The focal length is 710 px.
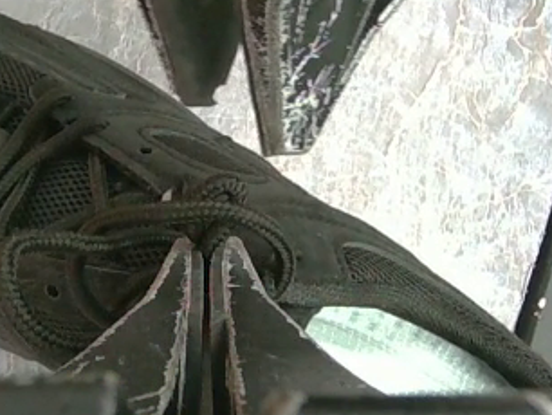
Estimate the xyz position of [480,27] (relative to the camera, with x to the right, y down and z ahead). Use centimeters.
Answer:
(8.9, -7.9, 31.4)

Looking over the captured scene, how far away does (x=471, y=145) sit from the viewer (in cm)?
30.2

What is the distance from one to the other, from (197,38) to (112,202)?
45 mm

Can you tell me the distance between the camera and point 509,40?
317 millimetres

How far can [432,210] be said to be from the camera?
292 mm

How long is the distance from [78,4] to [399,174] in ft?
0.473

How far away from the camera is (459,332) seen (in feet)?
0.619

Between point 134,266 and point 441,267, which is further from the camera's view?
point 441,267

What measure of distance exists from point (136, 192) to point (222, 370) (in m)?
0.091

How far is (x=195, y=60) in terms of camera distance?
0.492 ft

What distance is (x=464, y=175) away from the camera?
11.76 inches

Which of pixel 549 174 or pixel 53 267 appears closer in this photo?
pixel 53 267

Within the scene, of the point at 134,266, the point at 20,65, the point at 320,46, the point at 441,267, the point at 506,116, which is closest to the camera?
the point at 320,46

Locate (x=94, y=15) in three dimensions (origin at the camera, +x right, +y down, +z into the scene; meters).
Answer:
(-0.071, -0.075, 0.267)

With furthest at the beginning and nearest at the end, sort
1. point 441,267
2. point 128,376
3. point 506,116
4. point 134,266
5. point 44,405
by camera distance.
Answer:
point 506,116
point 441,267
point 134,266
point 128,376
point 44,405

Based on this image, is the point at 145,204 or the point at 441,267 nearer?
the point at 145,204

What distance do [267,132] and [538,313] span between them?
0.656 ft

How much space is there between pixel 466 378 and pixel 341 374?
5.90 inches

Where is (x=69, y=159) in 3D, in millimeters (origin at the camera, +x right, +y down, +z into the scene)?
(-53, -12, 176)

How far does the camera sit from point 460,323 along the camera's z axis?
0.189 meters

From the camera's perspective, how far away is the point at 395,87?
29.7cm

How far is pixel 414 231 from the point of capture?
28.8cm

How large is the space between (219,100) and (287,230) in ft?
0.390
